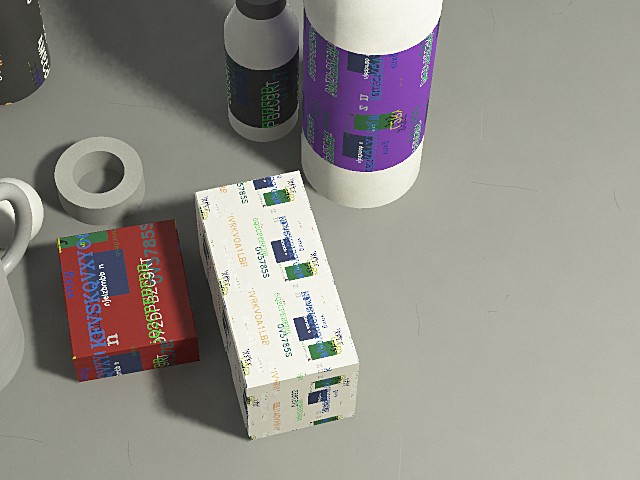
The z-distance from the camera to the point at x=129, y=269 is 0.84m.
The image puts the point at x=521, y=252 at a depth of 0.89m.
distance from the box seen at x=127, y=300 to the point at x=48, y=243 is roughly 0.09m
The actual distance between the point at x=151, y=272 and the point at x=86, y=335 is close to 0.05m.
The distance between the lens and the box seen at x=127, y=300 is 0.83m.
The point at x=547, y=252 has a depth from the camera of 0.89m.
